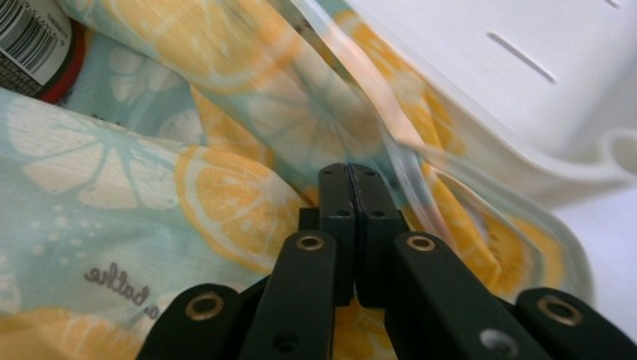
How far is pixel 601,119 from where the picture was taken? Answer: around 136 millimeters
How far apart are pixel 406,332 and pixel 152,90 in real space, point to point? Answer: around 116 millimeters
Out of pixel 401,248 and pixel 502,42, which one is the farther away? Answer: pixel 502,42
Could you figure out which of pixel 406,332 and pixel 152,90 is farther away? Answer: pixel 152,90
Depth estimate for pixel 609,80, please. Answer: around 142 millimeters
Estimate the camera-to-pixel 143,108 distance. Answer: around 122 millimeters
